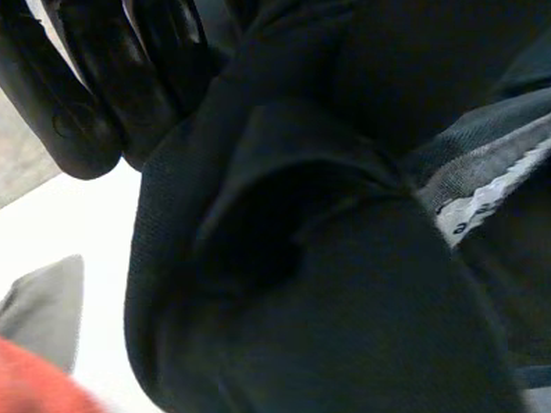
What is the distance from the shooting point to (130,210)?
1.574 feet

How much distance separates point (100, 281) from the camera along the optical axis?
0.41 meters

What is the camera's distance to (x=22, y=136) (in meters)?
0.56

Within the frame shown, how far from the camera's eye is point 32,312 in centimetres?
38.4

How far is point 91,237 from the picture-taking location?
1.521 feet

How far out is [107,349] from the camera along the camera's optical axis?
13.66 inches

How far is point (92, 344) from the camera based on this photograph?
355 millimetres

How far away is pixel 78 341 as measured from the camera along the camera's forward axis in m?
0.36

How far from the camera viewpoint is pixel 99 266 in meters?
0.42

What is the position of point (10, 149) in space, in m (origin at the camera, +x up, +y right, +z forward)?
(0.061, -0.286, 0.560)
